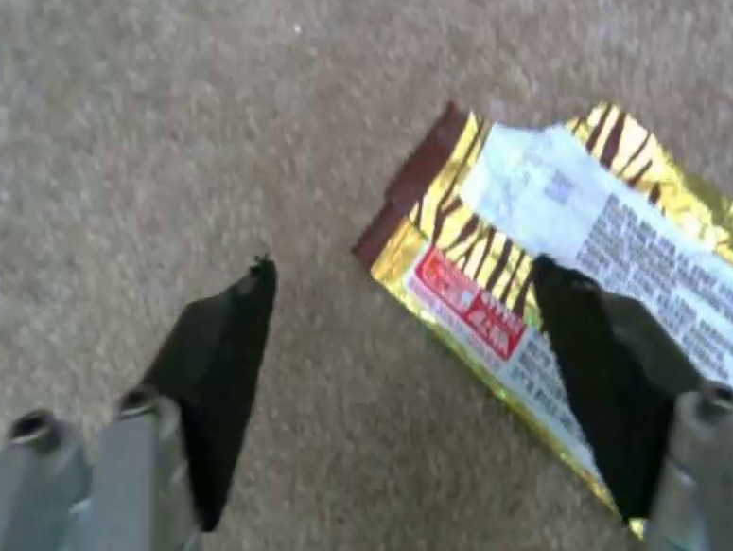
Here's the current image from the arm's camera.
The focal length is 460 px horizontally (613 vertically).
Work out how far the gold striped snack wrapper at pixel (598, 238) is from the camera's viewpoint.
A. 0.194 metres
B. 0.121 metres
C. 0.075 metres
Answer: B.
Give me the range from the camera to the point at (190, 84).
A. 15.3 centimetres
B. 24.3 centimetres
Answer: A.
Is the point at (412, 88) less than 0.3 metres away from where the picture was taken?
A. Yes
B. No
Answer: A.
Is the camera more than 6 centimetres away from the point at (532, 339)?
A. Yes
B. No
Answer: A.
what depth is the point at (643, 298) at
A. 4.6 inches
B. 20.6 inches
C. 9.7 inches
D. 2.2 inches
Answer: A.
